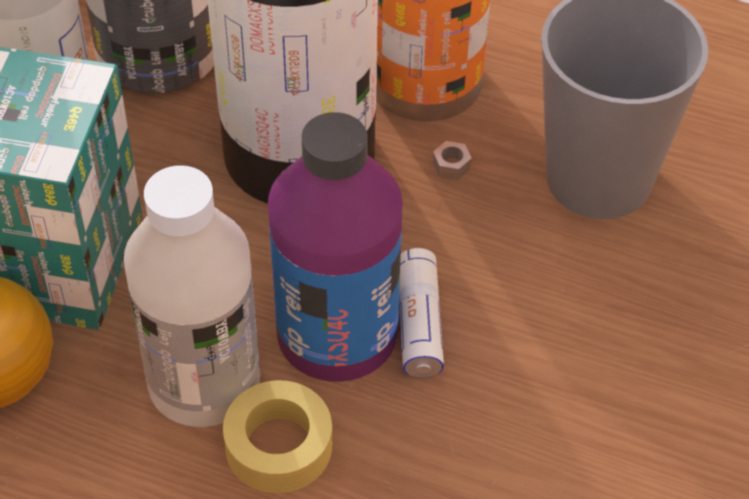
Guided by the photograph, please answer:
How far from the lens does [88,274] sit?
31.44 inches

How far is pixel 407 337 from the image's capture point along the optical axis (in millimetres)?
814

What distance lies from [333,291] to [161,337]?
8.5cm

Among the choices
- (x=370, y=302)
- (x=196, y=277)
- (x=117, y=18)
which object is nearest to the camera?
(x=196, y=277)

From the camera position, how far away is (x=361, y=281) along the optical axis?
0.75m

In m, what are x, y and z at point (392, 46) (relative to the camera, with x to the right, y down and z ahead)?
(0.010, -0.115, 0.890)

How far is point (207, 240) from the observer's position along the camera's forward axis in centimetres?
70.9

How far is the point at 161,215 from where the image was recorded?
2.262 ft

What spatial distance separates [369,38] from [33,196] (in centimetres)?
19.2

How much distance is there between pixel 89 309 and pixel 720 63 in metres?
0.41

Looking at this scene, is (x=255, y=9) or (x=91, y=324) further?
(x=91, y=324)

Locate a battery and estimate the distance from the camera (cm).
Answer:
[420, 314], 81.9 cm

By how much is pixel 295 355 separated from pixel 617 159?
0.20 metres

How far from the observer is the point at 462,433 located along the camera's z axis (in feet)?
2.62

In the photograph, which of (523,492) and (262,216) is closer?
(523,492)

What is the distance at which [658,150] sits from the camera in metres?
0.84

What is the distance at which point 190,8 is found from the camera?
0.89 m

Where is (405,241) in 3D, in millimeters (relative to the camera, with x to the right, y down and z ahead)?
(17, -5, 875)
